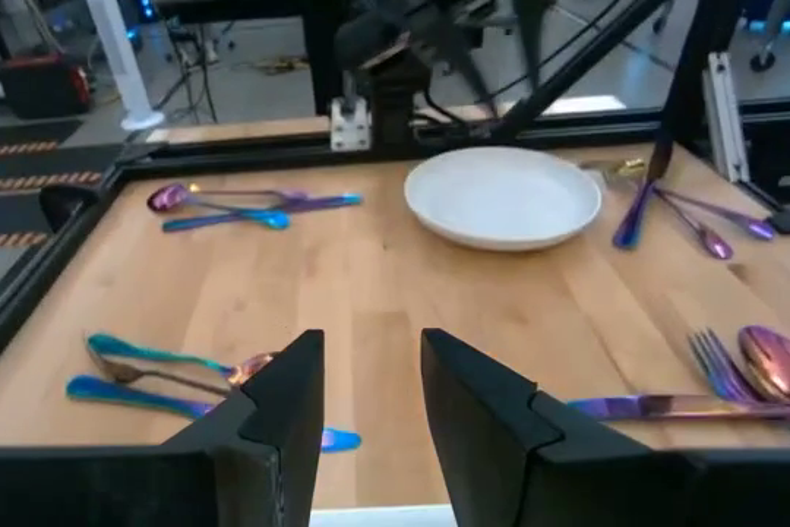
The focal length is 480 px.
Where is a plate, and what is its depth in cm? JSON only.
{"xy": [501, 198], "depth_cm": 51.7}
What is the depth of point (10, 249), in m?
2.122
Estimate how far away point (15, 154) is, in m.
2.994
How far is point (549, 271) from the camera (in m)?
0.425
